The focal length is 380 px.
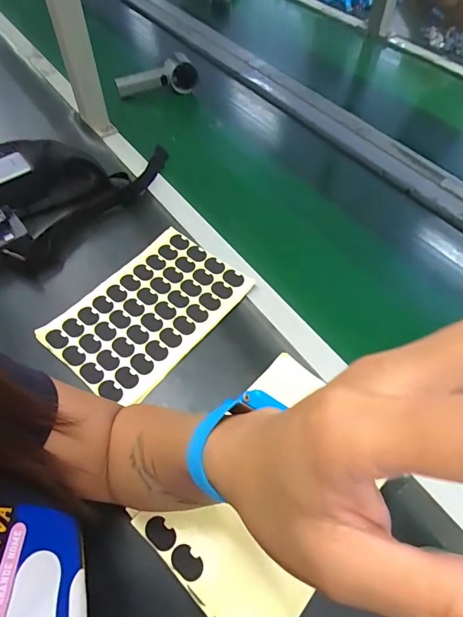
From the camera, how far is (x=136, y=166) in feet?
2.279

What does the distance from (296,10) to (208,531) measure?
1412mm

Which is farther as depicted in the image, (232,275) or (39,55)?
(39,55)

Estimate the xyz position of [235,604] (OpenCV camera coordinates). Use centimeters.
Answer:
(0.3, 23.8, 30.9)

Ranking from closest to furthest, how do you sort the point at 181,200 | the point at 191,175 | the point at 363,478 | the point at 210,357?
the point at 363,478 → the point at 210,357 → the point at 181,200 → the point at 191,175

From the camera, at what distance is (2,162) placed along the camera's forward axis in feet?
1.829

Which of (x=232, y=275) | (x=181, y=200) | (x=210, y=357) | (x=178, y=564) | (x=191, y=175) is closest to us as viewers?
(x=178, y=564)

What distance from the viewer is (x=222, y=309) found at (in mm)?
467

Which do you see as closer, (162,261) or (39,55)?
(162,261)

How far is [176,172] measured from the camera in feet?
2.478

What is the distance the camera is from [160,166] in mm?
619

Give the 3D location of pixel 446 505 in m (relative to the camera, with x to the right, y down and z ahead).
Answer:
(0.193, 0.177, 0.344)

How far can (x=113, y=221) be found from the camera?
55.2cm

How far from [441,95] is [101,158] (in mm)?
718

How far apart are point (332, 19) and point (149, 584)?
50.93 inches

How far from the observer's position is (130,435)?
275mm

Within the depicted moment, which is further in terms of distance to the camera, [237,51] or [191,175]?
[237,51]

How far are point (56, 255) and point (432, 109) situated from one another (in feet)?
2.783

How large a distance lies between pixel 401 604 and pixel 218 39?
3.579 ft

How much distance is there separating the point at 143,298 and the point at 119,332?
5.4 centimetres

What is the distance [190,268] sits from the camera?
50.4 centimetres

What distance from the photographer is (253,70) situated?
2.782 feet

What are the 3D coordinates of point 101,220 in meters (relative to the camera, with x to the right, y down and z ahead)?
(-0.187, -0.127, 0.554)
